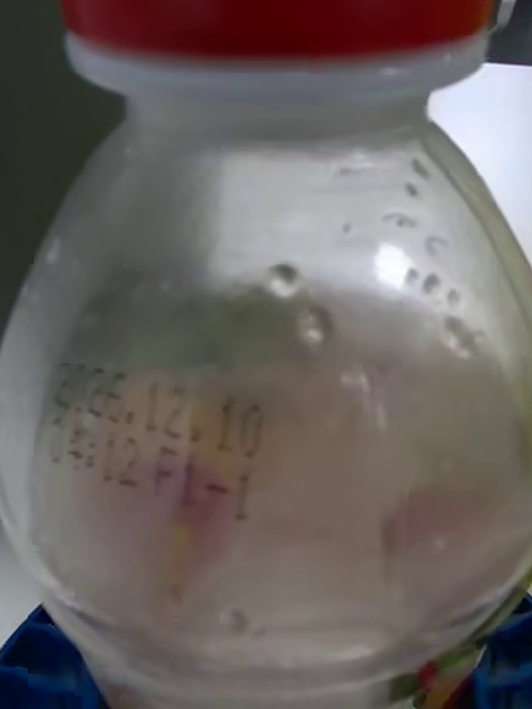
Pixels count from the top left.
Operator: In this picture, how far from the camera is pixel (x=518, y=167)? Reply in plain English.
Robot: It's about 470 mm away.
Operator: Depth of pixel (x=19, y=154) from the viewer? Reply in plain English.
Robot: Pixel (x=19, y=154) sits about 142 mm away.
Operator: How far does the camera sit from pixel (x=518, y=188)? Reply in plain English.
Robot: 441 mm.
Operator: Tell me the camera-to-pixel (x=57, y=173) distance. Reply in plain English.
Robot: 148 mm from the camera.
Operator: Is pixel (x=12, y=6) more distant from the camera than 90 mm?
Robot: Yes
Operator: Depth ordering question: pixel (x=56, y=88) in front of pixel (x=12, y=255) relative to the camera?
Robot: Yes
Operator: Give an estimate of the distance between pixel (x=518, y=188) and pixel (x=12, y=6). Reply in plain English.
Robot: 407 mm
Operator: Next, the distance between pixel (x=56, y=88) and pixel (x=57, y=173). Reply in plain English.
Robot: Straight line: 21 mm.
